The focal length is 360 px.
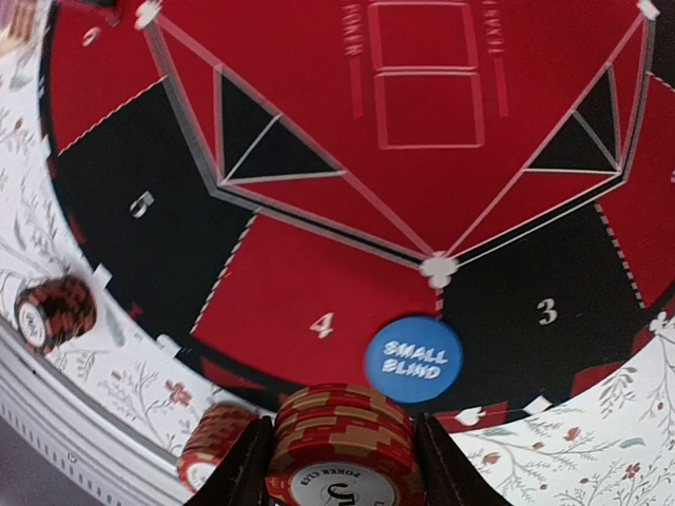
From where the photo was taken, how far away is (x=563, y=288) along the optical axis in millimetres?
159

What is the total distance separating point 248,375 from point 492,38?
0.696 feet

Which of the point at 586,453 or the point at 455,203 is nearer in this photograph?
the point at 455,203

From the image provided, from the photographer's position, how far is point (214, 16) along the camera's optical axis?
0.488 ft

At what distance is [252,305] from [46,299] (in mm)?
124

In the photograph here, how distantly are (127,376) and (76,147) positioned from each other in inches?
5.80

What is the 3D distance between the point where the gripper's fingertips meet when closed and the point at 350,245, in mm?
90

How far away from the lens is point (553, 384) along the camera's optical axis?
169mm

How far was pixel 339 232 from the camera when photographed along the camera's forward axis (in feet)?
0.538

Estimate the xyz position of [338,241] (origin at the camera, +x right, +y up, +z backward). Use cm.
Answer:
(-0.1, 0.4, -16.5)

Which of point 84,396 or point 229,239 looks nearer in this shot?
point 229,239

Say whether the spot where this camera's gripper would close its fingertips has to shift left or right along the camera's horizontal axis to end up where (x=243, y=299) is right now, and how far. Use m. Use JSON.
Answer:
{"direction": "left", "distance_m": 0.050}

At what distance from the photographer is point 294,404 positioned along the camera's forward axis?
8.5 centimetres

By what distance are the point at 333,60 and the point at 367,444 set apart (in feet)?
0.497

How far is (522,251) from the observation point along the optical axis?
158 millimetres

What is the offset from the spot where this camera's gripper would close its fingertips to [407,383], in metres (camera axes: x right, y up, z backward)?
(0.033, -0.015, -0.078)

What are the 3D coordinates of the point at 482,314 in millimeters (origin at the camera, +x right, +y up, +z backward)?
(70, -31, -165)

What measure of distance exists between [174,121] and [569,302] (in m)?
0.222

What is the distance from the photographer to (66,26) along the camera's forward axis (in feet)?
0.507

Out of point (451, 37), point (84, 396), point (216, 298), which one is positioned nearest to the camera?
point (451, 37)

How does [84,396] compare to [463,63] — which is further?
[84,396]

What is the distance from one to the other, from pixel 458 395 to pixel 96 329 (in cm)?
22.2

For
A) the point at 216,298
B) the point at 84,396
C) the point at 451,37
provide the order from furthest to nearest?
the point at 84,396 > the point at 216,298 > the point at 451,37

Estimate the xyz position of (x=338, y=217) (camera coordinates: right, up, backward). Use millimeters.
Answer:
(-1, 15, -163)

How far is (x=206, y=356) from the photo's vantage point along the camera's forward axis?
0.601 ft

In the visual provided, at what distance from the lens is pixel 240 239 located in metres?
0.169

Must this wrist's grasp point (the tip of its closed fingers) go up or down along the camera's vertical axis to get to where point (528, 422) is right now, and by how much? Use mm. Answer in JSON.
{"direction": "down", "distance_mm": 49}
